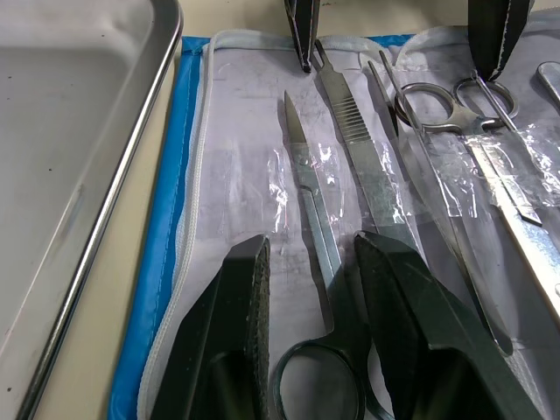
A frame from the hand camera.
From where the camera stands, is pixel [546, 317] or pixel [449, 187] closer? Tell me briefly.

Pixel [546, 317].

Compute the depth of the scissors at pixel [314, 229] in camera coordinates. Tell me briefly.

10.8 cm, roughly.

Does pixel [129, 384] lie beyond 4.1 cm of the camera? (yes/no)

Yes.

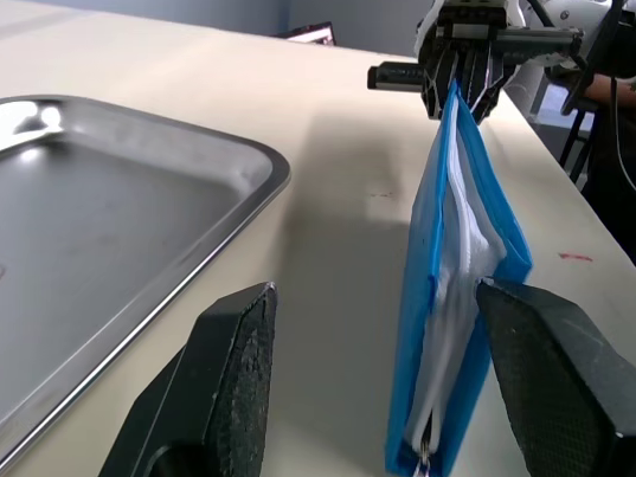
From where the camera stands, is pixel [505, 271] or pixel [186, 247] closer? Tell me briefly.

Pixel [505, 271].

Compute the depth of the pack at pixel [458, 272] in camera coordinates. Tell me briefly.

10.7 cm, roughly.

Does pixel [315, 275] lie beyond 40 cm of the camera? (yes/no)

No.

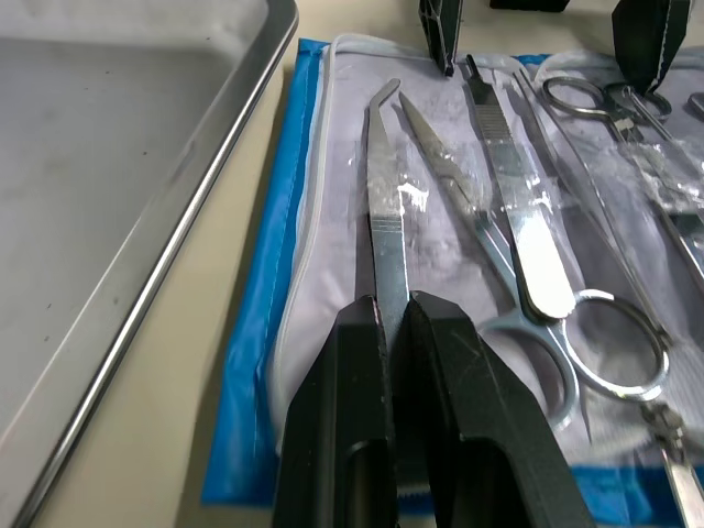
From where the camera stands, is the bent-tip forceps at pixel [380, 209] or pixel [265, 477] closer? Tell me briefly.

Pixel [265, 477].

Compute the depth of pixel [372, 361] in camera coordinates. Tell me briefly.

6.9 cm, roughly.

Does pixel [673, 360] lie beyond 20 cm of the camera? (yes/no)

No.

